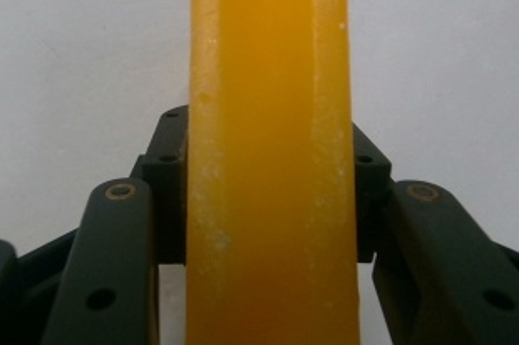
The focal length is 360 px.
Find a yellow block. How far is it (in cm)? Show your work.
Location: (273, 288)
Endpoints: (190, 144), (350, 144)
Size in the image = 350 - 190 = 160 px
True size ≈ 3.3 cm
Depth = focal length · true size / size in the image = 360 · 3.3 / 160 = 7.4 cm
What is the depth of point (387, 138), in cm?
13.5
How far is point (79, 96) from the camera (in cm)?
12.9
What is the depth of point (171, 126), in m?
0.101
